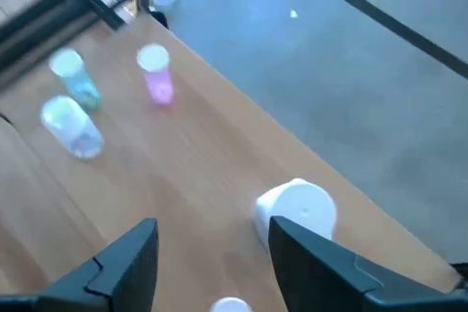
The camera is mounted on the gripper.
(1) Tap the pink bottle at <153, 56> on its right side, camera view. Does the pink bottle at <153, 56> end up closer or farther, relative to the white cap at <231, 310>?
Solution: Farther
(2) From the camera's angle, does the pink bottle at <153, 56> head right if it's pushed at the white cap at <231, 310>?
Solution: Yes
